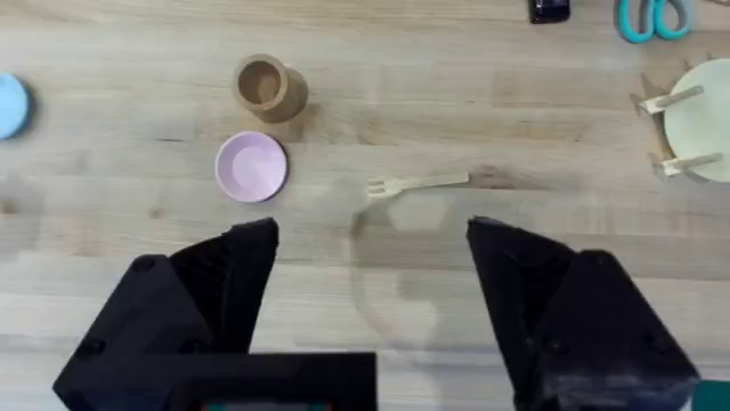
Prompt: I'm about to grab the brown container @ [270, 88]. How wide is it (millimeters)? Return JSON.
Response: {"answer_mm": 77}

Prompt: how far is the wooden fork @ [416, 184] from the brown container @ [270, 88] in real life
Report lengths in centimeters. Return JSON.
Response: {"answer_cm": 19}

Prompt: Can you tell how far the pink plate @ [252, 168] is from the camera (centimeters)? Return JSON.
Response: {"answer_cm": 47}

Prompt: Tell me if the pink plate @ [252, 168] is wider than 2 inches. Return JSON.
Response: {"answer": true}

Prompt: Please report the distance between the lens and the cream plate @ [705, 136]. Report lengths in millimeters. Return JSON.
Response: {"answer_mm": 407}

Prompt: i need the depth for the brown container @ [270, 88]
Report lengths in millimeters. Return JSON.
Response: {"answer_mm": 439}

